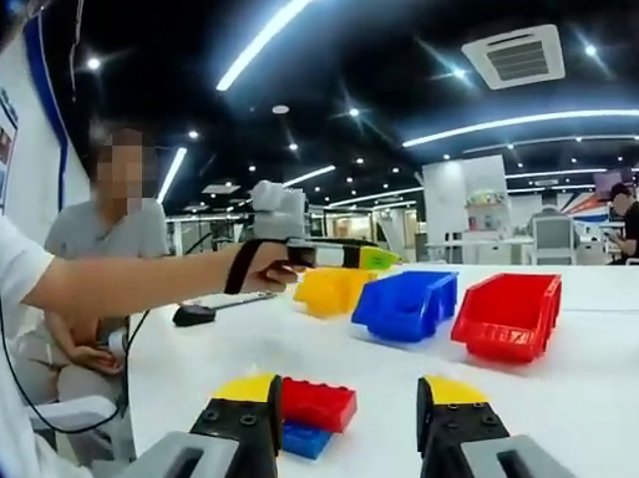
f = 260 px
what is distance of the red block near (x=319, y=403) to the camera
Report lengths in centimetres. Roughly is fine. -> Measured from the camera, the red block near (x=319, y=403) is 16 cm away.
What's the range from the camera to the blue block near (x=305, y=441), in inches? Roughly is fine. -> The estimated depth of the blue block near (x=305, y=441) from the camera is 5 in.
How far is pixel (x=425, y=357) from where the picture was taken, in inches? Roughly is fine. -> Looking through the camera, pixel (x=425, y=357) is about 11 in away.
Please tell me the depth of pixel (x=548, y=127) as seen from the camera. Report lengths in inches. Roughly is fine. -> Along the camera's viewing axis, pixel (x=548, y=127) is 112 in out.
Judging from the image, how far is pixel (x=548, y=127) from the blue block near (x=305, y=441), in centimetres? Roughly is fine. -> The vector from pixel (x=548, y=127) to the blue block near (x=305, y=441) has a length of 510 cm.
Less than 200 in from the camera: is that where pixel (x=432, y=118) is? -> Yes.
